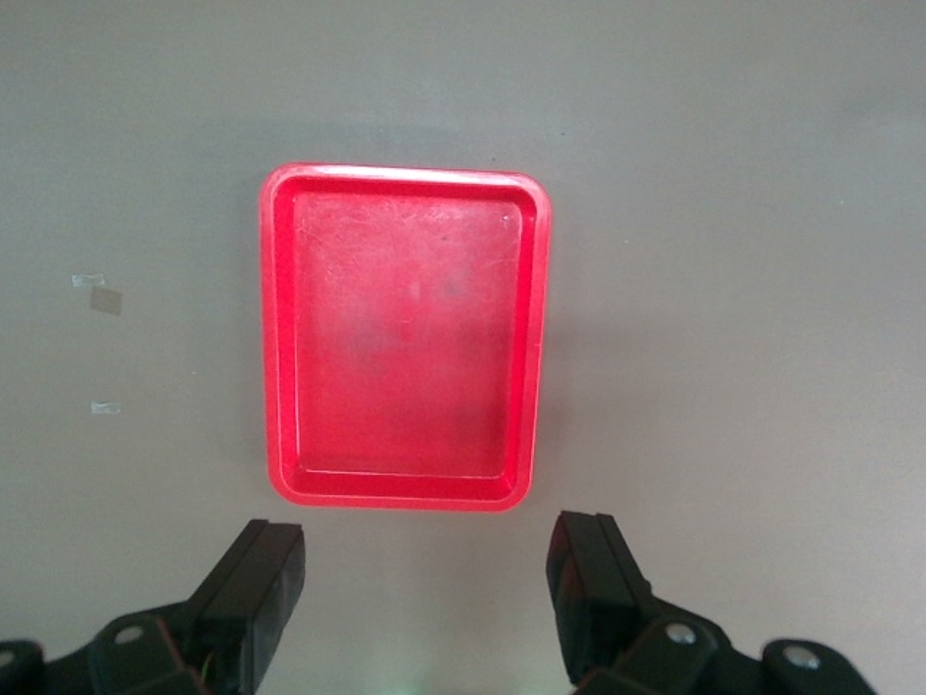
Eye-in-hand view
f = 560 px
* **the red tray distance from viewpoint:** 56 cm
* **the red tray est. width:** 27 cm
